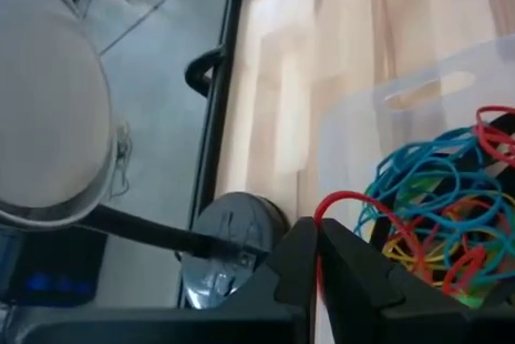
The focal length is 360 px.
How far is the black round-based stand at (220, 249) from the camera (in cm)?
36.6
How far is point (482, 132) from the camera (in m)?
0.207
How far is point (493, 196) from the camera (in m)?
0.199
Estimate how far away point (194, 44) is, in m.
2.611
